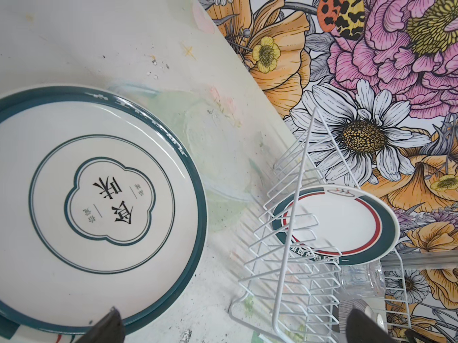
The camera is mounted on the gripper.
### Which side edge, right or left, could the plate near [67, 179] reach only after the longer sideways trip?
right

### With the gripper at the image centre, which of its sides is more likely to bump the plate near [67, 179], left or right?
left

